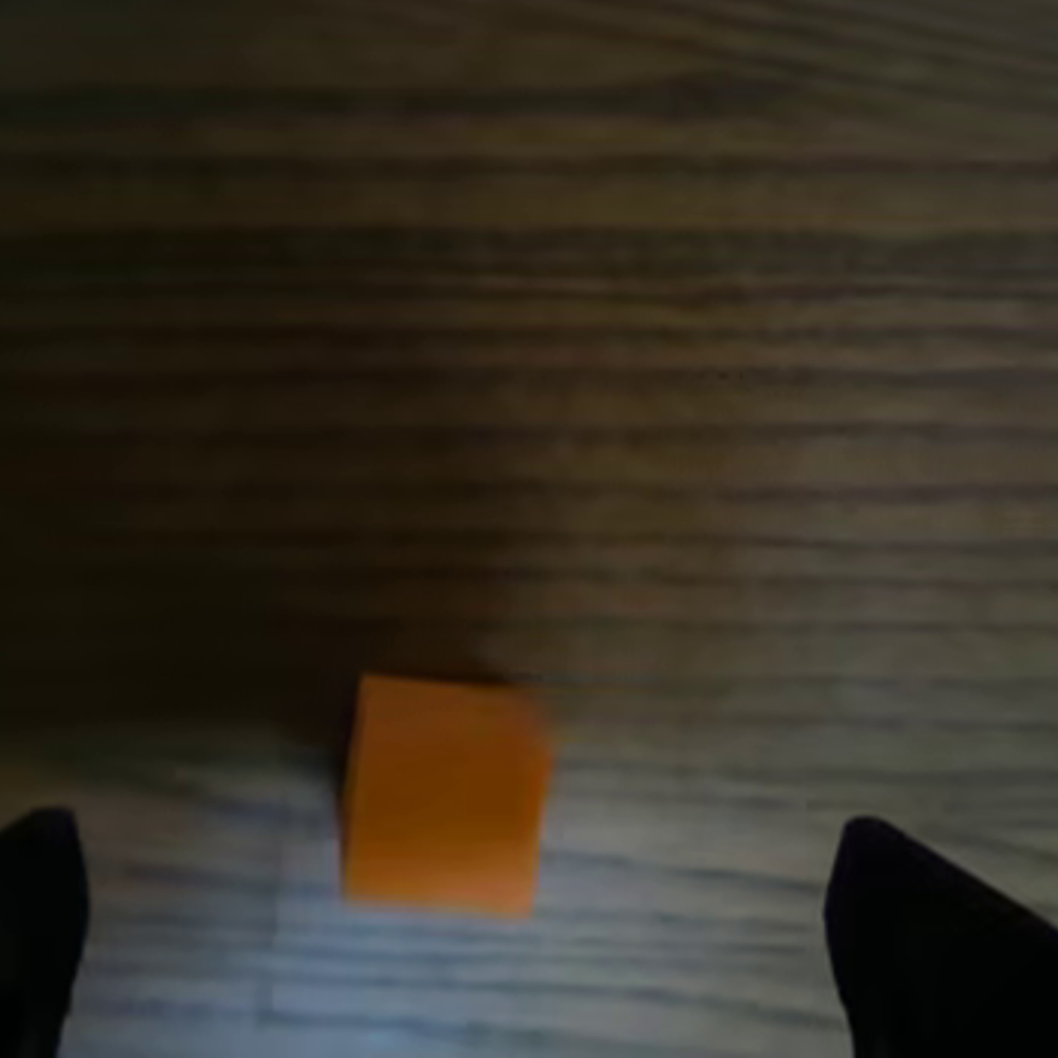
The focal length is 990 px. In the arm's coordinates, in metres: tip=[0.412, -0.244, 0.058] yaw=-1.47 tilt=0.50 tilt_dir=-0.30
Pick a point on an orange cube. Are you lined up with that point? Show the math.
Orange cube: pixel (444, 792)
Going straight down, the gripper lands at: (407, 777)
Error right in the picture ≈ 0.005 m
Error up in the picture ≈ -0.002 m
Picture right, in the arm's axes = (cos(yaw), sin(yaw)) = (cos(-1.47), sin(-1.47)) = (0.101, -0.995)
Picture up, in the arm's axes = (-sin(yaw), cos(yaw)) = (0.995, 0.101)
Move = error right × picture right + error up × picture up = 0.005 × (0.101, -0.995) + (-0.002) × (0.995, 0.101) = (-0.001, -0.005) m
Goal = tip + move = (0.412, -0.244) + (-0.001, -0.005) = (0.411, -0.249) m
Length of the move = √((-0.001)² + (-0.005)²) = 0.005 m
Lined up (within 0.02 m)? 0.005 < 0.02, so yes
